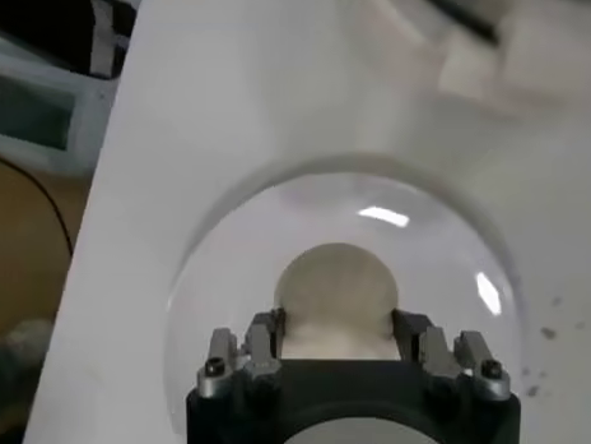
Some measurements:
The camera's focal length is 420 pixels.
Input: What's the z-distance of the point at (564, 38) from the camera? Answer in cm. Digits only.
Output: 19.1
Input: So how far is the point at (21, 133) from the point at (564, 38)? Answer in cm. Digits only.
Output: 103.0
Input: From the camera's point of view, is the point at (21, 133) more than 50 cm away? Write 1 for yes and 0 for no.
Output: 1
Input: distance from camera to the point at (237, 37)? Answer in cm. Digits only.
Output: 39.7
